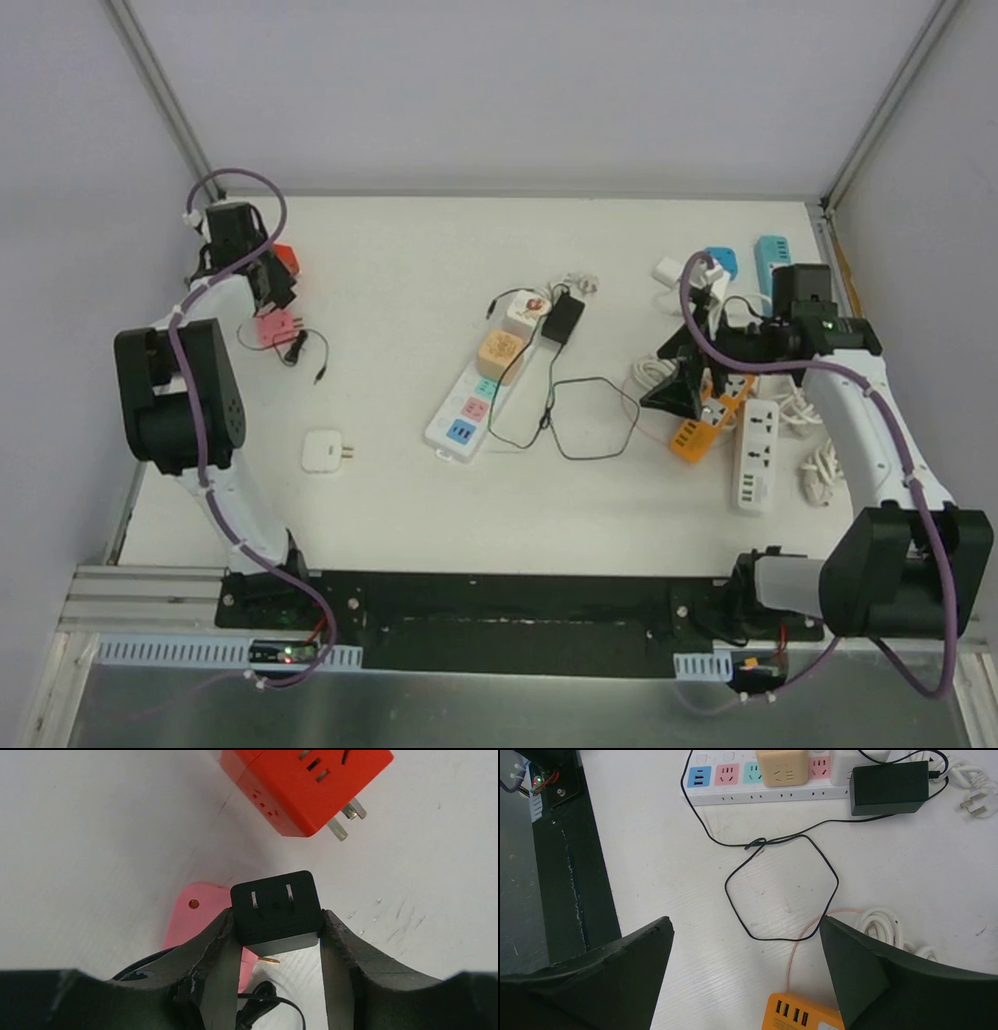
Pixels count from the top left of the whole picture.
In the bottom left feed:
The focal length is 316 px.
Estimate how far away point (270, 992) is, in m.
0.211
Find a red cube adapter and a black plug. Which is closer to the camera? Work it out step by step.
Red cube adapter: pixel (304, 766), depth ≈ 14.7 cm
Black plug: pixel (276, 911), depth ≈ 12.5 cm
Compare the depths: 12.5 < 14.7
Answer: black plug
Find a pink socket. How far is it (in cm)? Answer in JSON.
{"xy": [191, 917], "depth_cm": 19.1}
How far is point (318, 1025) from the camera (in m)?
0.228
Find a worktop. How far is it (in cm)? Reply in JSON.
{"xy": [481, 882], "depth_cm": 26.2}
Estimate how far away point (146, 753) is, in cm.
18.7
